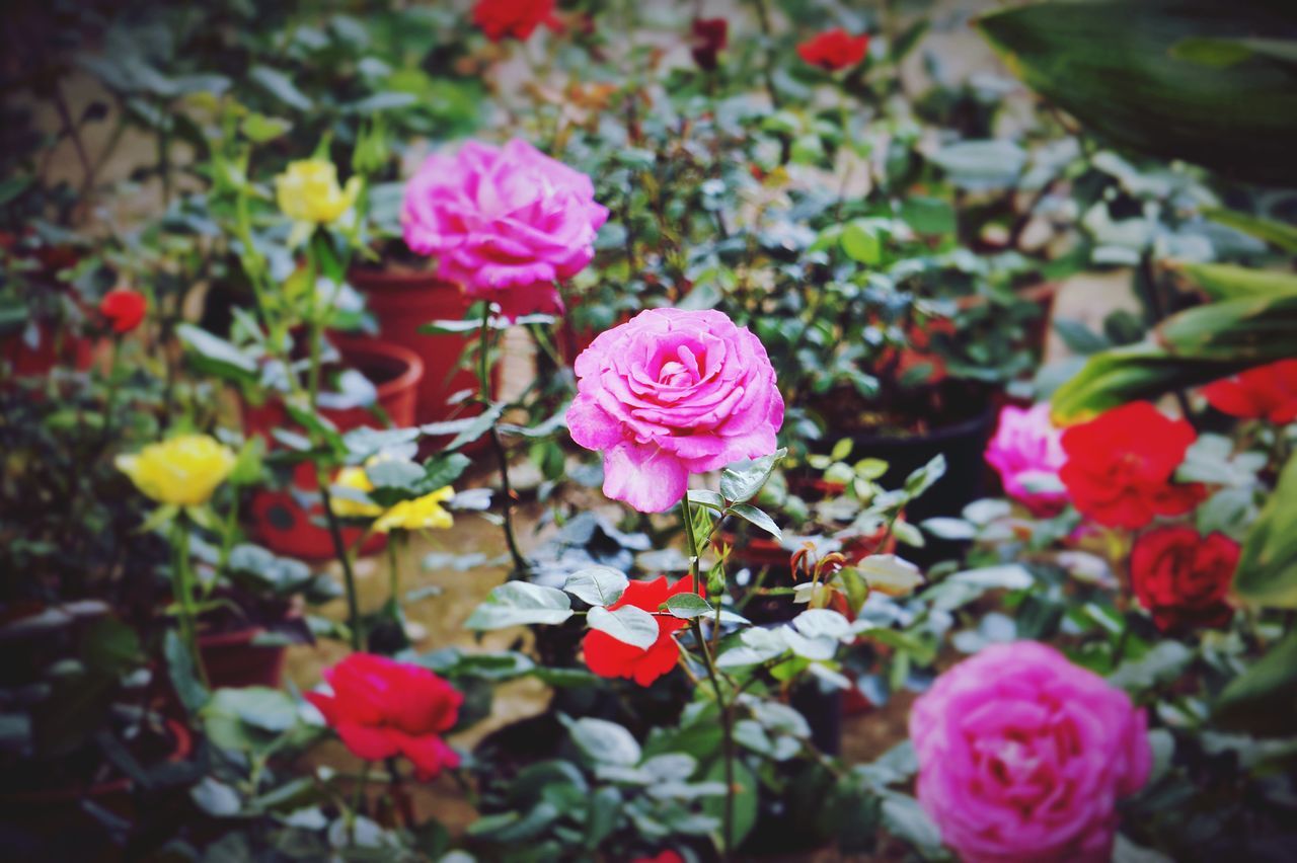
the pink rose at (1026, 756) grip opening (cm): 10.8
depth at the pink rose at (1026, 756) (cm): 66.1
